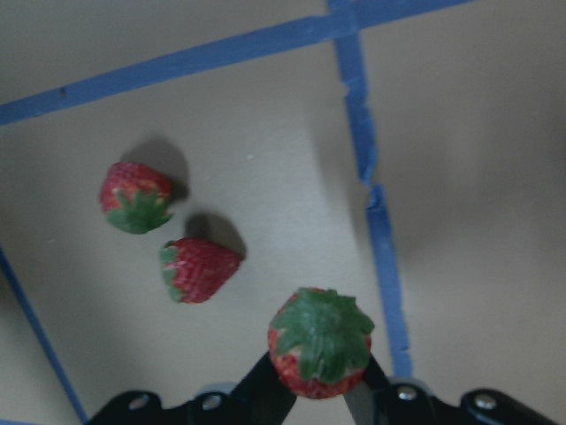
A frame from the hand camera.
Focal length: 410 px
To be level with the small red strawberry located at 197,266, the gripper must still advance 2.8 centimeters.
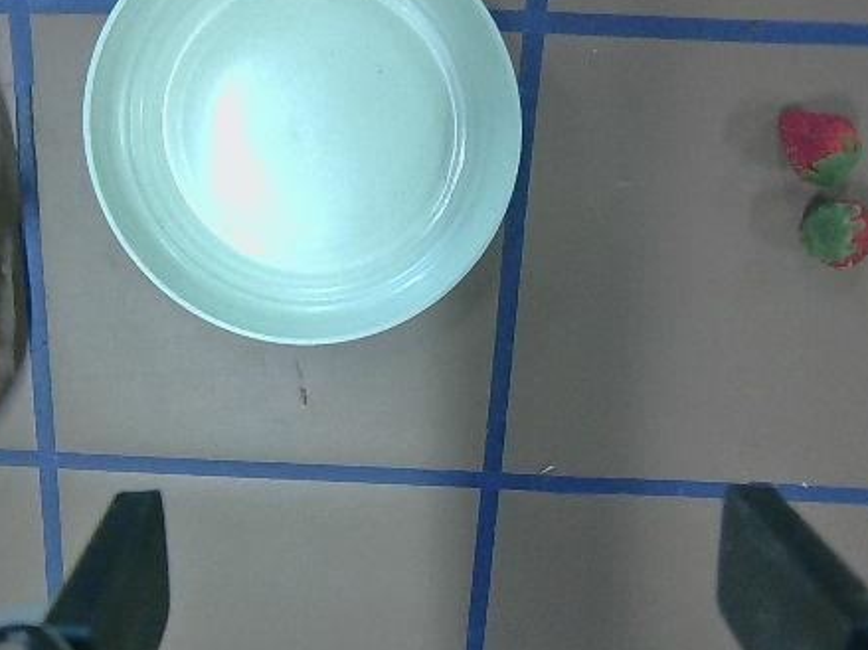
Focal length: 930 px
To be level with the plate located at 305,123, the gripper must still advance 29.0 centimeters.
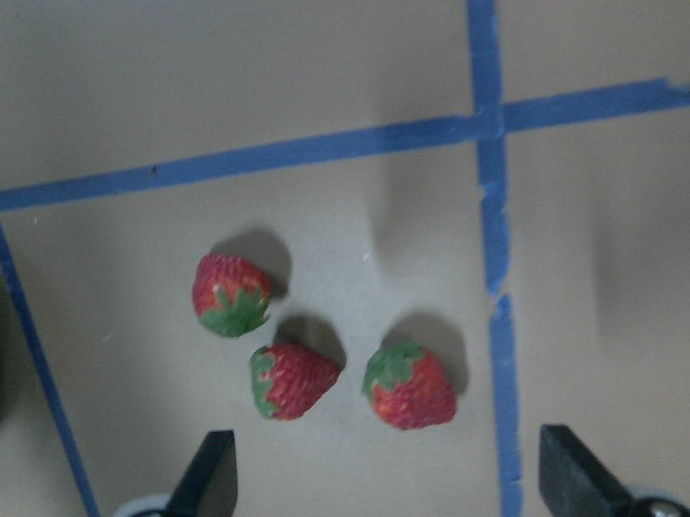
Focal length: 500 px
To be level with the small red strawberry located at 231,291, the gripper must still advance 3.4 centimeters.
